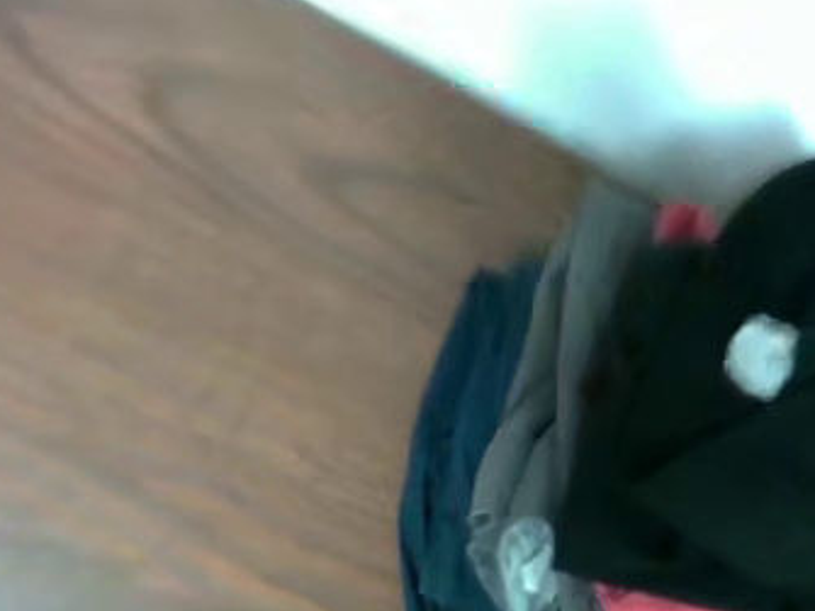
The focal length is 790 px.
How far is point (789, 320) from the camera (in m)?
0.34
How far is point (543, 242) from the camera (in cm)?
50.7
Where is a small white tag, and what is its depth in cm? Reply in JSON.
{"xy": [760, 356], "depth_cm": 33.8}
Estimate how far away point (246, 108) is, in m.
0.46
